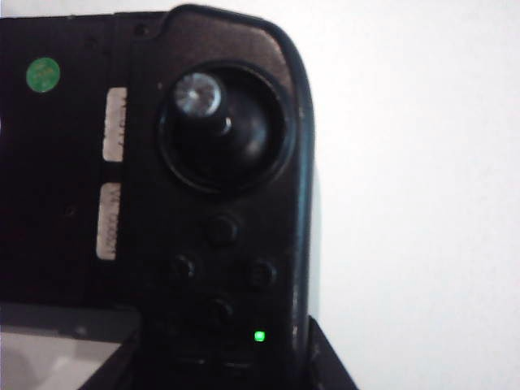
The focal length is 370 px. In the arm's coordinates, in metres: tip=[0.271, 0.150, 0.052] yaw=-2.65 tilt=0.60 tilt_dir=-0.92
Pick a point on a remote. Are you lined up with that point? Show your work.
Remote: at (158, 129)
Where the gripper would land, going straight down: (230, 337)
Error right in the image ~ -0.015 m
Error up in the image ~ 0.051 m
Image right, in the arm's axes = (cos(yaw), sin(yaw)) = (cos(-2.65), sin(-2.65)) = (-0.882, -0.472)
Image up, in the arm's axes = (-sin(yaw), cos(yaw)) = (0.472, -0.882)
Move = error right * image right + error up * image up = -0.015 * (-0.882, -0.472) + 0.051 * (0.472, -0.882) = (0.037, -0.038) m
Goal = tip + move = (0.271, 0.150) + (0.037, -0.038) = (0.308, 0.112) m
Distance to move = sqrt(0.037**2 + (-0.038)**2) = 0.053 m
Lined up (within 0.02 m)? 0.053 >= 0.02, so no
